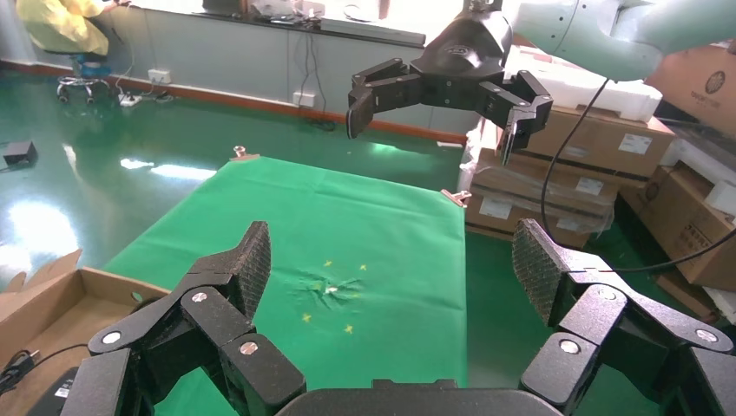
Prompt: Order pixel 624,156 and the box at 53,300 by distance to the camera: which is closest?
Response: box at 53,300

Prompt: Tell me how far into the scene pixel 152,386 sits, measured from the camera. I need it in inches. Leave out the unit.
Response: 3.8

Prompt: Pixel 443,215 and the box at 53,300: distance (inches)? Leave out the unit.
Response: 26.6

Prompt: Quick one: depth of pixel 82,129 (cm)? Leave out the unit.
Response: 277.1

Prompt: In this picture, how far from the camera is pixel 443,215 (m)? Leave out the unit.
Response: 0.815

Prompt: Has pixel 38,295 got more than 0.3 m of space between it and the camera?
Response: Yep

